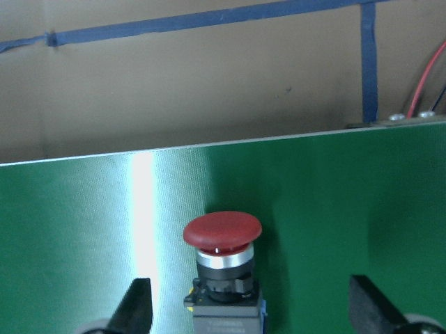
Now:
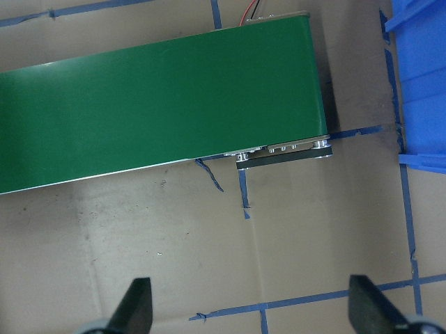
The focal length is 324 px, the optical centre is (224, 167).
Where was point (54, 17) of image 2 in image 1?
[56, 45]
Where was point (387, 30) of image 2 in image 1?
out of view
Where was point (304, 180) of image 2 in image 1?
out of view
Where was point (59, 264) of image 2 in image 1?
out of view
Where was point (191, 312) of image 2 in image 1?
out of view
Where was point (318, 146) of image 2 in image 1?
out of view
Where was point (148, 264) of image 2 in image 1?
out of view
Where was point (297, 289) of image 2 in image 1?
out of view
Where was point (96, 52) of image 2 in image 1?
[126, 116]
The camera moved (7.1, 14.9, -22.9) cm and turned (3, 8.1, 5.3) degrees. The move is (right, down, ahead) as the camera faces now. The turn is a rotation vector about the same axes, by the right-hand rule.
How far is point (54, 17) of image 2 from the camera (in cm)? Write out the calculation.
Match in image 1: (56, 45)
Lens distortion: small
With the camera's turn undone = (56, 45) rotated by (-3, -8.1, -5.3) degrees = (-14, 73)
Parallax in x = -14 - 54 = -68 px
Pixels from centre = -14 - 224 = -238 px
Depth = (focal length · move right - pixels from centre · move ahead) / parallax = (324 · 7.1 - (-238) · (-22.9)) / (-68) = (2300.4 - 5450.2) / (-68) = -3149.8 / (-68) = 46.3 cm
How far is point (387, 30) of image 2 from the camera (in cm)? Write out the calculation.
Match in image 1: out of view, so can't triangulate
Estimated depth ≈ 45.9 cm
